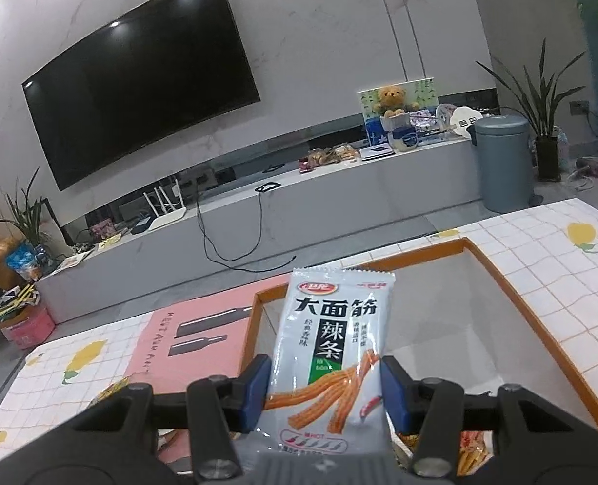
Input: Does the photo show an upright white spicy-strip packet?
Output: Yep
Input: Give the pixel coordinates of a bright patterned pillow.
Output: I can't spot any bright patterned pillow.
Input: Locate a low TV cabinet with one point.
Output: (283, 201)
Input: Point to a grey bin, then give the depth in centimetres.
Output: (503, 163), 128 centimetres
